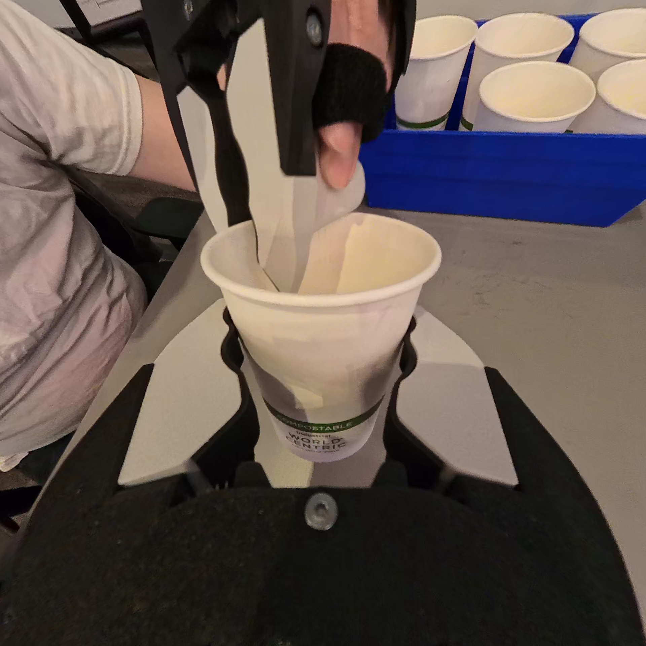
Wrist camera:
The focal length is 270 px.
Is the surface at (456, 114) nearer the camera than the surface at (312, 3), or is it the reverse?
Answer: The surface at (312, 3)
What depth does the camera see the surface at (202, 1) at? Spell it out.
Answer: Eighty-five millimetres
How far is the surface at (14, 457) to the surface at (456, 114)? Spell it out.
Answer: Eight hundred eleven millimetres
